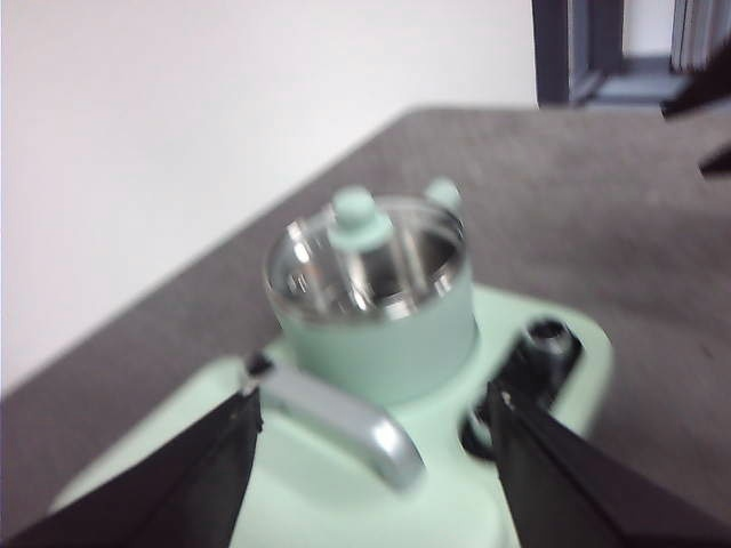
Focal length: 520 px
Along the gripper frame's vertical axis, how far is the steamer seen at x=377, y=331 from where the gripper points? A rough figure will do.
Down by 8 centimetres
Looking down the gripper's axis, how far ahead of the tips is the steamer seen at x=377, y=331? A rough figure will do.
20 centimetres
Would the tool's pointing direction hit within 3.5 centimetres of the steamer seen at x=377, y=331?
Nope
